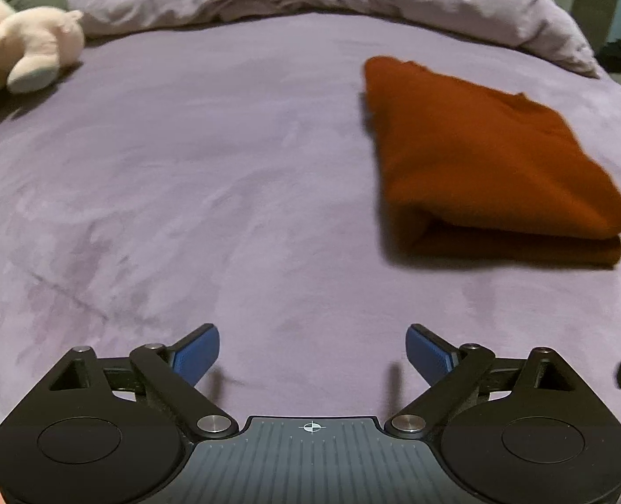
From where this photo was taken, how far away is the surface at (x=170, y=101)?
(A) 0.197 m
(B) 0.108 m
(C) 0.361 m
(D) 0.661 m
C
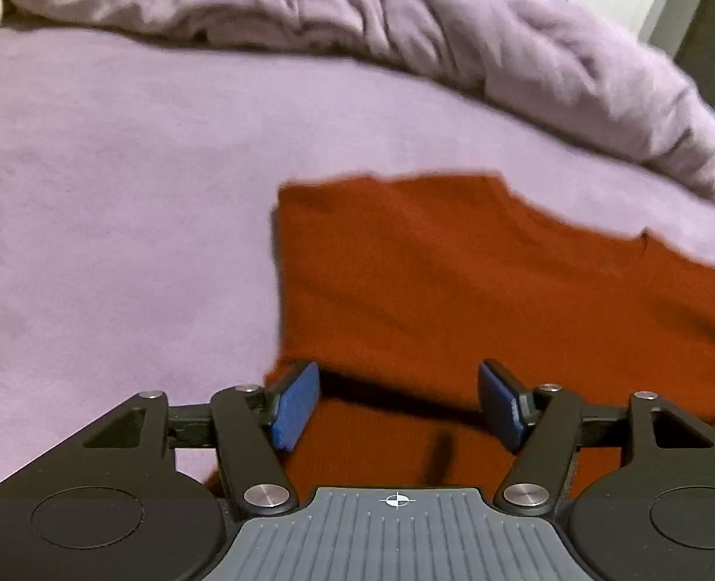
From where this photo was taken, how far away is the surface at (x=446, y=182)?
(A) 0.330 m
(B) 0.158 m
A
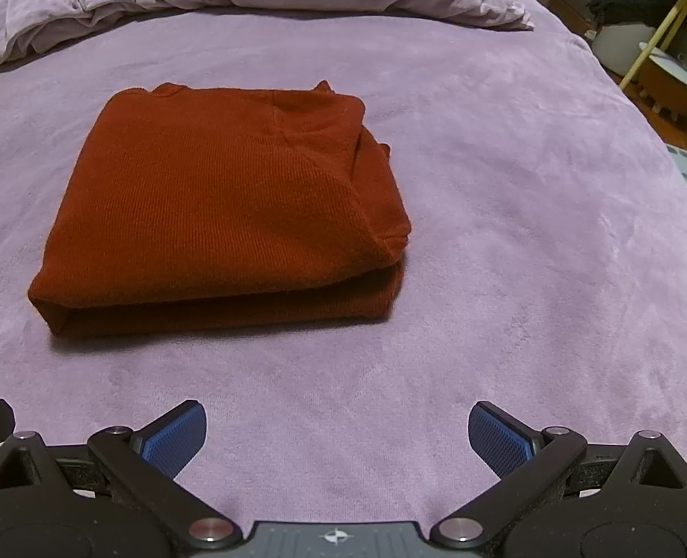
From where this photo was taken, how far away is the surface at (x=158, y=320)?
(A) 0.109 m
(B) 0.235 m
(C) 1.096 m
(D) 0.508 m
B
